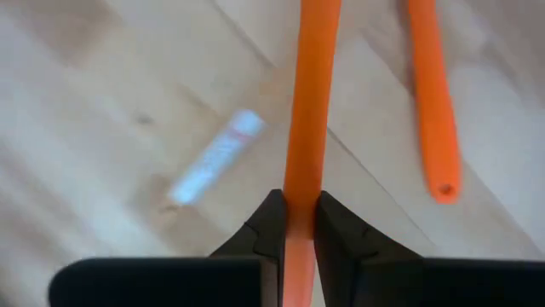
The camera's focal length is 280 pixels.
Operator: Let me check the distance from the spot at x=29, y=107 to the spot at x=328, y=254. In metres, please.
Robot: Best guess: 0.199 metres.
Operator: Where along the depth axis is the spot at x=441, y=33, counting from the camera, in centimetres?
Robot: The spot at x=441, y=33 sits about 13.6 centimetres away.
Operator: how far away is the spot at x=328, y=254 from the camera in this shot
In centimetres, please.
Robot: Looks like 7.7 centimetres.
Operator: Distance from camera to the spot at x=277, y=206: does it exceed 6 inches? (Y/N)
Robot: N
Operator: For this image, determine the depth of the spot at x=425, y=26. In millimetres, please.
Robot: The depth is 134 millimetres.
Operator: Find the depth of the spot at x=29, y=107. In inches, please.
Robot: About 6.7 inches.
